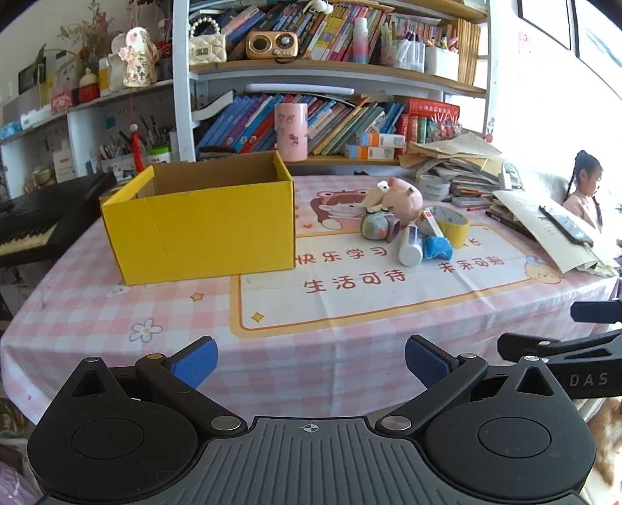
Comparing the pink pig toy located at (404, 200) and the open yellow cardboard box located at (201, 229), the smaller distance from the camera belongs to the open yellow cardboard box.
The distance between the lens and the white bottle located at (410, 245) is 0.374 m.
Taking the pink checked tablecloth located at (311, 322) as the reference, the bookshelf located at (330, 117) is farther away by 0.477 m.
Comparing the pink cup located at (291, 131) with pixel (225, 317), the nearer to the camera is pixel (225, 317).
